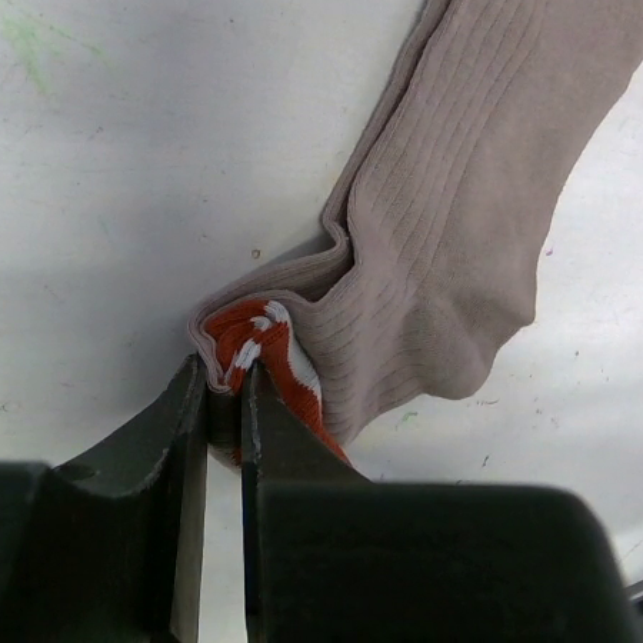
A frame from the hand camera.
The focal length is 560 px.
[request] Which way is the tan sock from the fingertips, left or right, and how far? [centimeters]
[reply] right by 8.2 centimetres
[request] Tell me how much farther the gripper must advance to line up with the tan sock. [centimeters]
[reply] about 7.4 centimetres
